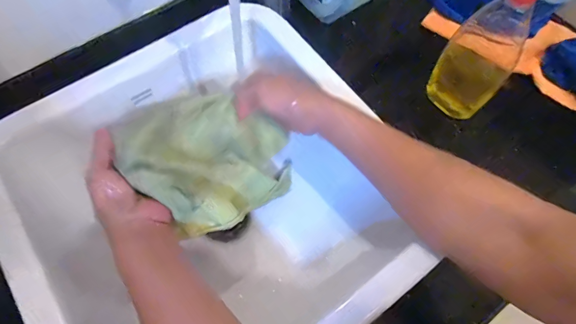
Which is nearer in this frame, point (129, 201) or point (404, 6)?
point (129, 201)

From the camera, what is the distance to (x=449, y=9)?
0.64 metres

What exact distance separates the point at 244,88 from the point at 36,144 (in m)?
0.23

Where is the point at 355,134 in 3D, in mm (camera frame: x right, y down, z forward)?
(68, -27, 369)

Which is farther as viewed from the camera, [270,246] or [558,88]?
[558,88]

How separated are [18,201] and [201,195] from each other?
0.18m

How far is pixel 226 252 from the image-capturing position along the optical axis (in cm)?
44.1

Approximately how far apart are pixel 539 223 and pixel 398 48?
18.19 inches

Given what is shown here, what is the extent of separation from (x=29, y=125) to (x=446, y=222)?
0.43 m

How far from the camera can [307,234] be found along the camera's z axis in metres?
0.45

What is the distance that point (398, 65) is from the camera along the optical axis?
26.94 inches

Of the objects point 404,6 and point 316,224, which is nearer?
point 316,224

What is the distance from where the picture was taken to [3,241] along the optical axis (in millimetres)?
347

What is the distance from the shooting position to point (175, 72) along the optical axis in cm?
46.8

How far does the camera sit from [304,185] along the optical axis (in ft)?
1.57

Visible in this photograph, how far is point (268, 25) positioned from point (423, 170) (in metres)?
0.26

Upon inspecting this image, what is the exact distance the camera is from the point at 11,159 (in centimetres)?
37.0

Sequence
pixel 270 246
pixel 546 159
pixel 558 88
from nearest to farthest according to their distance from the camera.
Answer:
pixel 270 246
pixel 558 88
pixel 546 159

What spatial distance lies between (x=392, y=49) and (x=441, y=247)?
0.45 meters

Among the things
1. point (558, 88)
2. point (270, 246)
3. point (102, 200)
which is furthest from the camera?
point (558, 88)

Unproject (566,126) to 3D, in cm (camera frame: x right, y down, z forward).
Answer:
(45.7, -5.8, 60.0)

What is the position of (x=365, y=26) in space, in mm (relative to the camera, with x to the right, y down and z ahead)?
(142, -249, 675)

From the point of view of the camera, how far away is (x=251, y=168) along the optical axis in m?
0.44
